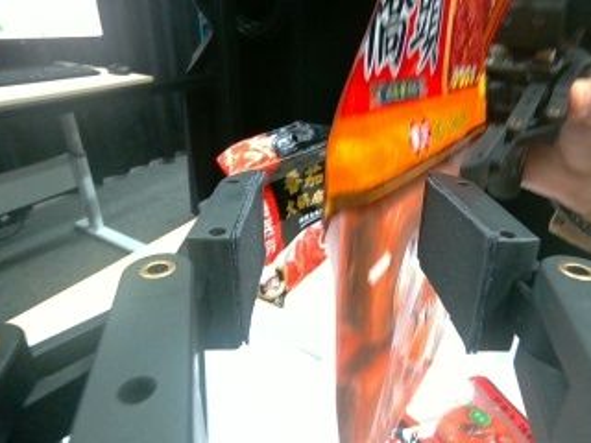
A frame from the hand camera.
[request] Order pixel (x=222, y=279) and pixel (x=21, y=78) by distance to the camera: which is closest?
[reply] Pixel (x=222, y=279)
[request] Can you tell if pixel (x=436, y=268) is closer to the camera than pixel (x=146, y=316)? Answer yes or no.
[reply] No
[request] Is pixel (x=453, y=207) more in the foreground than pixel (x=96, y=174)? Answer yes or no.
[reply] Yes
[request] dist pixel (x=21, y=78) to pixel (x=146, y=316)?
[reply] ~159.1 centimeters
